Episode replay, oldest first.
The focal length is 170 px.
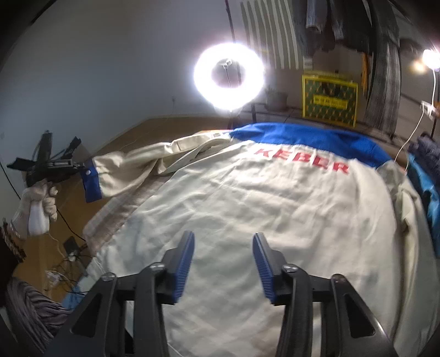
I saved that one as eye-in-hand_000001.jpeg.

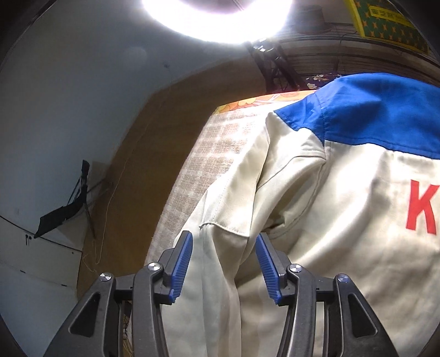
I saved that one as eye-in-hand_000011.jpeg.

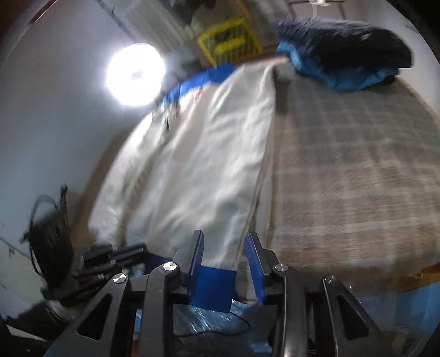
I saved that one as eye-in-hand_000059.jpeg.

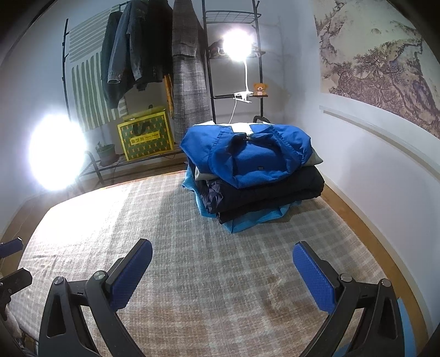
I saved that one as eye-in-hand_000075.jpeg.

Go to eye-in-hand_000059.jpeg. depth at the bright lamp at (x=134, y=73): 66cm
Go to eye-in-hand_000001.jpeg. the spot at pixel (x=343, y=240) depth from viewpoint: 22cm
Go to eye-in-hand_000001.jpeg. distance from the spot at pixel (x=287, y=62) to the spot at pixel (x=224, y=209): 99cm
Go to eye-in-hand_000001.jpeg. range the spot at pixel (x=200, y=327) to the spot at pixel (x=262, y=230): 19cm
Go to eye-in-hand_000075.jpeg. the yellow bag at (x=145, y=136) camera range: 96cm
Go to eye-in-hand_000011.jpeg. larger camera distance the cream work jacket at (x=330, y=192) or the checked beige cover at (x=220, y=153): The checked beige cover
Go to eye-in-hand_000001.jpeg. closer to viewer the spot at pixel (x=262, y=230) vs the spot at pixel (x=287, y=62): The spot at pixel (x=262, y=230)
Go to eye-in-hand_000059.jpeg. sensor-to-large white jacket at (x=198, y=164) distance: 30cm
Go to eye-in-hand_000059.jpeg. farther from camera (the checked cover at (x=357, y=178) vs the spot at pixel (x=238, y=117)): The spot at pixel (x=238, y=117)
